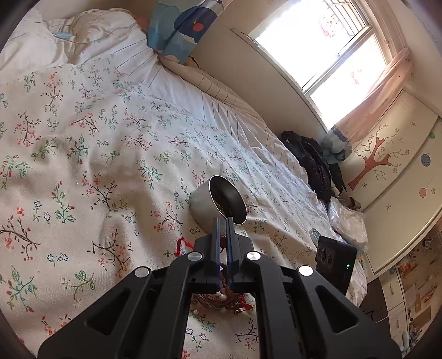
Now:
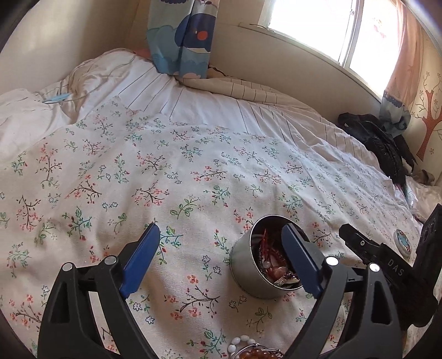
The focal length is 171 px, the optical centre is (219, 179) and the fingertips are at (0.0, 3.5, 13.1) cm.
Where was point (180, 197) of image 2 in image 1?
[159, 150]
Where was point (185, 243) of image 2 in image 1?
[163, 179]
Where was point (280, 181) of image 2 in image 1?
[225, 161]
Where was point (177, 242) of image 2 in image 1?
[158, 178]
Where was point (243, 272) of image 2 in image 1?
[199, 209]
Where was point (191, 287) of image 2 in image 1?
[168, 208]
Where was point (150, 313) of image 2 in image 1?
[136, 227]
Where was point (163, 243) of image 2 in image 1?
[150, 175]
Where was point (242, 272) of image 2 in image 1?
[198, 210]
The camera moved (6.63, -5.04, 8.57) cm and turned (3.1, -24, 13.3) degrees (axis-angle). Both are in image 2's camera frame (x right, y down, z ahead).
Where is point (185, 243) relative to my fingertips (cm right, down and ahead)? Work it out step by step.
Match in image 1: (163, 179)
Lens distortion: small
With the camera's turn undone = (163, 179) rotated by (-3.1, 24, -13.3) degrees = (238, 192)
Disparity in x = 238 - 185 = 53 px
Pixels from centre = 238 - 219 = 19 px
Depth = (focal length × move right - pixels from centre × move ahead) / disparity = (171 × 6.63 - 19 × 8.57) / 53 = (1133.73 - 162.83) / 53 = 970.9 / 53 = 18.3 cm
Right of the camera ≈ -3.9 cm
Down from the camera ≈ 7.2 cm
Offset = (right, down, depth) - fingertips = (-3.9, 7.2, 18.3) - (0.0, 3.5, 13.1) = (-3.9, 3.7, 5.2) cm
If I closed now, would that point be between the fingertips? no
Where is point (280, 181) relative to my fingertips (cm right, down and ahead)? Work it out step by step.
Match in image 1: (225, 161)
Lens distortion: small
With the camera's turn undone = (225, 161) rotated by (-3.1, 24, -13.3) degrees = (298, 159)
Disparity in y = 159 - 181 = -22 px
Pixels from centre = 159 - 179 = -20 px
Depth = (focal length × move down - pixels from centre × move ahead) / disparity = (171 × (-5.04) - (-20) × 8.57) / (-22) = (-861.84 - (-171.4)) / (-22) = -690.44 / (-22) = 31.4 cm
Right of the camera ≈ 11.8 cm
Down from the camera ≈ 0.3 cm
Offset = (right, down, depth) - fingertips = (11.8, 0.3, 31.4) - (0.0, 3.5, 13.1) = (11.8, -3.2, 18.3) cm
If I closed now, would that point be between the fingertips? no
